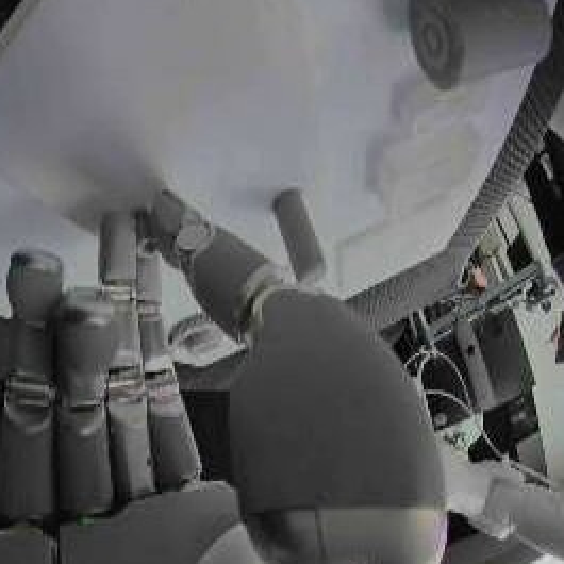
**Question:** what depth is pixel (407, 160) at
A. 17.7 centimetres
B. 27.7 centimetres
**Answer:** A.

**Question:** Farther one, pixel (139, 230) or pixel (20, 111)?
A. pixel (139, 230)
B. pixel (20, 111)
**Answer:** A.

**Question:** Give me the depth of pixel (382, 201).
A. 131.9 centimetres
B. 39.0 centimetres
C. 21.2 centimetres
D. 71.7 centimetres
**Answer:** C.

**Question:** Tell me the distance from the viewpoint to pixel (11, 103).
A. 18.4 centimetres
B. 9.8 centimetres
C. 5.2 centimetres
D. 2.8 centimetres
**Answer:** C.

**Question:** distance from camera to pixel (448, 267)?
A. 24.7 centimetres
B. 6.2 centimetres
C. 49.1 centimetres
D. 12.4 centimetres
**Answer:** C.

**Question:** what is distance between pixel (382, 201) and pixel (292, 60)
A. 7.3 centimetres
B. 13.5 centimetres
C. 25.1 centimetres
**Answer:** B.

